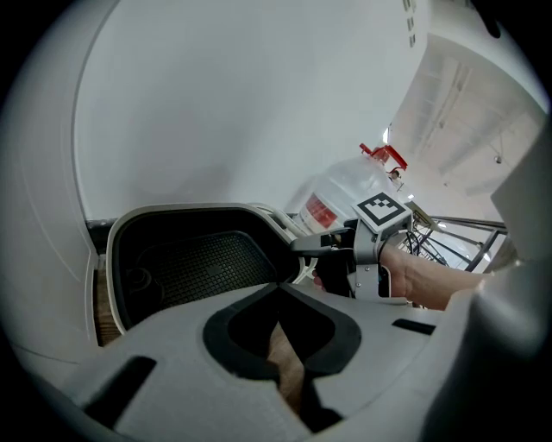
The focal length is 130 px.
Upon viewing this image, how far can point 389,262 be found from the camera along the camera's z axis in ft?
0.418

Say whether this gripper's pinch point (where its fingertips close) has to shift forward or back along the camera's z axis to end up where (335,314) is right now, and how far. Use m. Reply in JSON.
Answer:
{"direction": "back", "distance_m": 0.051}

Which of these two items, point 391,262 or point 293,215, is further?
point 293,215

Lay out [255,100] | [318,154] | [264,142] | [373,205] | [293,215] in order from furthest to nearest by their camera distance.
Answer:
[293,215] → [318,154] → [264,142] → [255,100] → [373,205]

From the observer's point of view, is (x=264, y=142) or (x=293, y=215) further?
(x=293, y=215)

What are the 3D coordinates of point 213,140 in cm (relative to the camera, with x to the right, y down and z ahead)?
(-12.5, -16.0, 22.1)

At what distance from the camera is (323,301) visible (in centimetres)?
7.2

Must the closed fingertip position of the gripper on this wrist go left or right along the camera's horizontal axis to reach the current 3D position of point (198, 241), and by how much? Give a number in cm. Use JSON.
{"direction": "left", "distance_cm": 15.3}

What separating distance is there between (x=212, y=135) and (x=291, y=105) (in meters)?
0.199

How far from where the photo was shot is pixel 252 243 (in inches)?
11.07

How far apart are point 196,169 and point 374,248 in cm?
33.6

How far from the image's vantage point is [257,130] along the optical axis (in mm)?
260

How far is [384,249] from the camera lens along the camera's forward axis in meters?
0.130

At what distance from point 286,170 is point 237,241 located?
27.6 cm

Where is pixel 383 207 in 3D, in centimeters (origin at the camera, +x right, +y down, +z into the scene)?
(14.9, -1.8, 15.1)

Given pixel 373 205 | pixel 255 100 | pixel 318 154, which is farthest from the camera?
pixel 318 154

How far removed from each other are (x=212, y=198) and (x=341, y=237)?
0.305m

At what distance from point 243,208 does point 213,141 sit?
0.497 feet

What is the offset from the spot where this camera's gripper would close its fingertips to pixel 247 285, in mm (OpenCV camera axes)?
(-59, 64, 109)

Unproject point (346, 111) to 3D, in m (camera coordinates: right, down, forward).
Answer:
(0.251, -0.391, 0.353)

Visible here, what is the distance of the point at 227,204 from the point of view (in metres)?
0.244

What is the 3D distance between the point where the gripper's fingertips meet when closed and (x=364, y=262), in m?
0.105

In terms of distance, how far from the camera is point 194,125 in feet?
0.590

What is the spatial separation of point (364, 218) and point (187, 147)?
0.319 meters

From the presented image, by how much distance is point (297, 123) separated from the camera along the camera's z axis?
0.991 ft

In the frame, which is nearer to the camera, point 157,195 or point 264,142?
point 157,195

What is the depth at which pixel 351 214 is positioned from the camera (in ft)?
1.172
